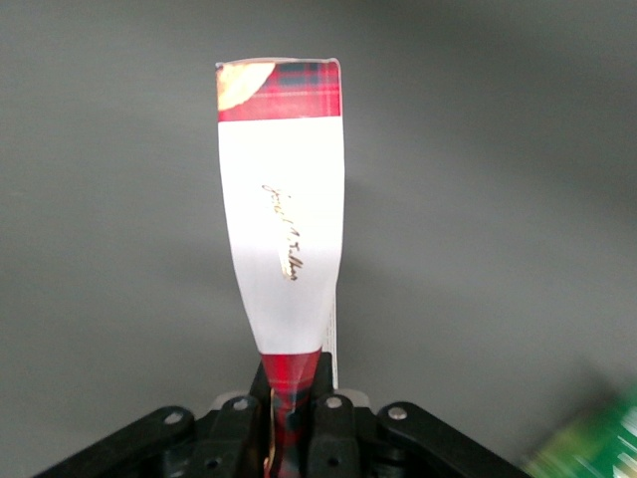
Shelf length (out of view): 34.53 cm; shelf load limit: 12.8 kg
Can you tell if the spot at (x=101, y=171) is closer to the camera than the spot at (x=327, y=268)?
no
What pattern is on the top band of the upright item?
It has a red and dark plaid pattern.
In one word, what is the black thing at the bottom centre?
Gripper
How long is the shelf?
34.53 cm
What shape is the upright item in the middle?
It is long and flat, tapering towards the bottom.
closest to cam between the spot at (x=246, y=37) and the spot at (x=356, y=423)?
the spot at (x=356, y=423)
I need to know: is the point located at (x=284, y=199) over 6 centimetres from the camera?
yes
